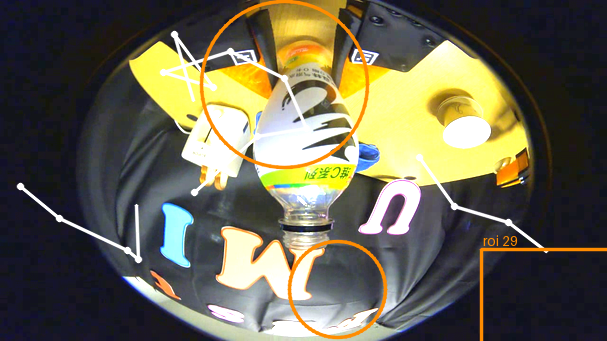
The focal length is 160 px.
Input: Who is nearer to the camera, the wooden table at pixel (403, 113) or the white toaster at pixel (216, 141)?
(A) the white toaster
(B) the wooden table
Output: B
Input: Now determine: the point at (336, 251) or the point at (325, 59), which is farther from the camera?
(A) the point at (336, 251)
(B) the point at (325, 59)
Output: A
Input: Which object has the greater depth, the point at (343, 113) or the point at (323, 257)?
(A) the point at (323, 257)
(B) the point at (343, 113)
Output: A
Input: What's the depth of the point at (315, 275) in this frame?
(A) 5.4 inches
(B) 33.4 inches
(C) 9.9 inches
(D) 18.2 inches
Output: D
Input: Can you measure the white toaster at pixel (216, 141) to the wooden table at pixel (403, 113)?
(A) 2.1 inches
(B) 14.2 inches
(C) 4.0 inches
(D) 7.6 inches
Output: B
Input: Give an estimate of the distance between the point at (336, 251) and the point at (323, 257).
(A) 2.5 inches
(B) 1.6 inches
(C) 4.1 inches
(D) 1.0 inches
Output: A
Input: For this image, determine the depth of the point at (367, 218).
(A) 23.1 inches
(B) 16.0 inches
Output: A
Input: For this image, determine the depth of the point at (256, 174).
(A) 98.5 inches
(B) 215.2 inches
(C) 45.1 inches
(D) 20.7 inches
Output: D
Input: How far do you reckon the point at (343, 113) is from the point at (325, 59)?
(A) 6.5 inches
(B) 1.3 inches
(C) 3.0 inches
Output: C
